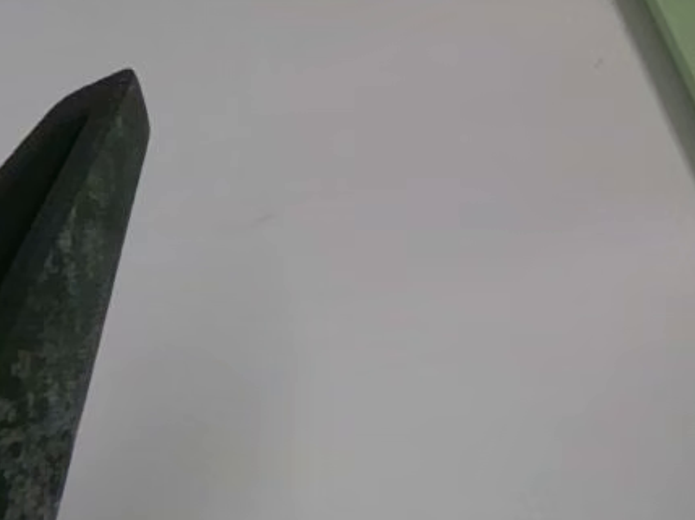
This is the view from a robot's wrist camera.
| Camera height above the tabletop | 30.1 centimetres |
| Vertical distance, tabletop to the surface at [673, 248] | 0.0 centimetres |
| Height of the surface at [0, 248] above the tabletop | 21.2 centimetres |
